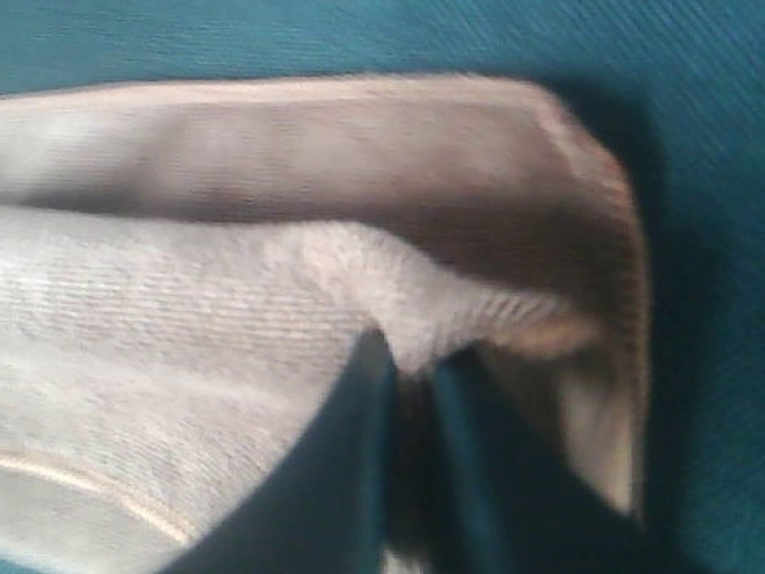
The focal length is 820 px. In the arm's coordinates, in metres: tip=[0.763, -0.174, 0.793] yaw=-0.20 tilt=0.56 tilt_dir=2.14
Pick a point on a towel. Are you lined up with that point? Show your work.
Towel: at (126, 290)
Going straight down, the gripper lands at: (492, 341)
Error right in the image ≈ -0.085 m
Error up in the image ≈ 0.007 m
Image right, in the arm's axes = (cos(yaw), sin(yaw)) = (cos(-0.20), sin(-0.20)) = (0.980, -0.199)
Image up, in the arm's axes = (-sin(yaw), cos(yaw)) = (0.199, 0.980)
Move = error right * image right + error up * image up = -0.085 * (0.980, -0.199) + 0.007 * (0.199, 0.980) = (-0.082, 0.024) m
Target = tip + move = (0.763, -0.174) + (-0.082, 0.024) = (0.681, -0.150) m
Distance to move = sqrt((-0.082)^2 + 0.024^2) = 0.085 m
Lined up (within 0.02 m)? 0.085 >= 0.02, so no
